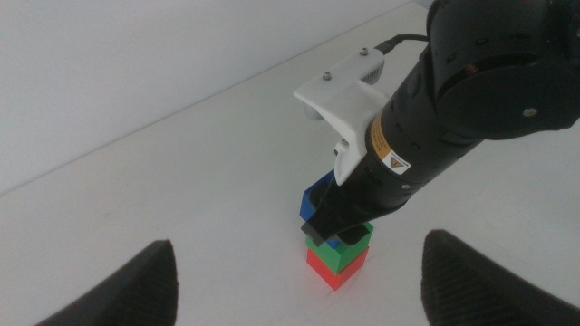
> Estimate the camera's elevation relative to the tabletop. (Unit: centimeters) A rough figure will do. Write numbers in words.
Forty-eight centimetres
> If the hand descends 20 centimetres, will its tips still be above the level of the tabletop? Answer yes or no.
Yes
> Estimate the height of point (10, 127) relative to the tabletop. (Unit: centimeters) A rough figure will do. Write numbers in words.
Twelve centimetres
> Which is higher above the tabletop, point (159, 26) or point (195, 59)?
Point (159, 26)
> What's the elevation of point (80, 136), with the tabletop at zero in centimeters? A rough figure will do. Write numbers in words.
Six centimetres
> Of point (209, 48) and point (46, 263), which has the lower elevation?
Point (46, 263)
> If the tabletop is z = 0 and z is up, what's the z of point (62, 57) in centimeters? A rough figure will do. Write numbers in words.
Eighteen centimetres
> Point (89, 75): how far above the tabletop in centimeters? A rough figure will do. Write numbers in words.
Fourteen centimetres
